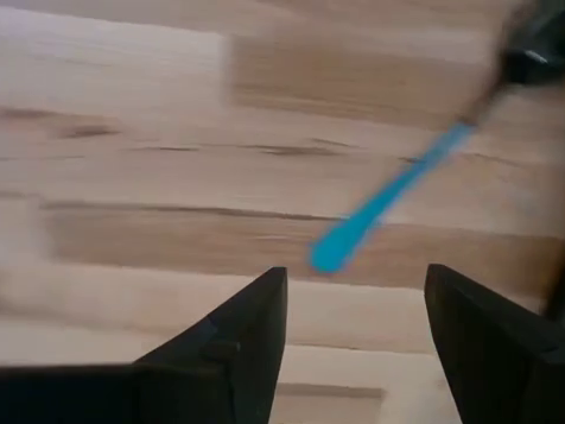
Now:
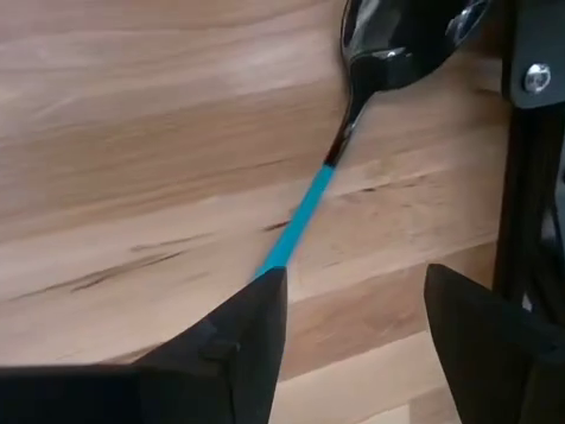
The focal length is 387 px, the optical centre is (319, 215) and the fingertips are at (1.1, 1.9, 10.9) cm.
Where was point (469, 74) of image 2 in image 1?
out of view
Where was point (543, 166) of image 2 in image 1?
out of view
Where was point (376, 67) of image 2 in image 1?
[524, 65]
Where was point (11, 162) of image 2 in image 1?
[276, 57]
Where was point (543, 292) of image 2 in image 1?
out of view
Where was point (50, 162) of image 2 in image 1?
[295, 64]
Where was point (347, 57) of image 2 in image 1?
[509, 50]
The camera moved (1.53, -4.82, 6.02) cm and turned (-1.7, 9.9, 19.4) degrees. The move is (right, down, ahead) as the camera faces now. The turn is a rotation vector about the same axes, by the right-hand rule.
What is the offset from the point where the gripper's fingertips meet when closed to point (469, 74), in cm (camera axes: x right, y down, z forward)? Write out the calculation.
In image 1: out of view, so can't triangulate
Depth ≈ 14.7 cm
Right of the camera = (x - centre x) * depth / focal length = (469 - 319) * 14.7 / 387 = 5.7 cm
Down from the camera = (y - centre y) * depth / focal length = (74 - 215) * 14.7 / 387 = -5.4 cm
From the fingertips = (right, down, depth) - fingertips = (5.7, -5.4, 14.7) - (1.1, 1.9, 10.9) = (4.6, -7.3, 3.8) cm
If I closed now, would that point be between the fingertips? no
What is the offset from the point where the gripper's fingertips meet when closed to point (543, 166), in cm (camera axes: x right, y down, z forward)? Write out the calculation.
In image 1: out of view, so can't triangulate
Depth ≈ 15.0 cm
Right of the camera = (x - centre x) * depth / focal length = (543 - 319) * 15.0 / 387 = 8.7 cm
Down from the camera = (y - centre y) * depth / focal length = (166 - 215) * 15.0 / 387 = -1.9 cm
From the fingertips = (right, down, depth) - fingertips = (8.7, -1.9, 15.0) - (1.1, 1.9, 10.9) = (7.6, -3.8, 4.1) cm
If I closed now, would that point be between the fingertips? no
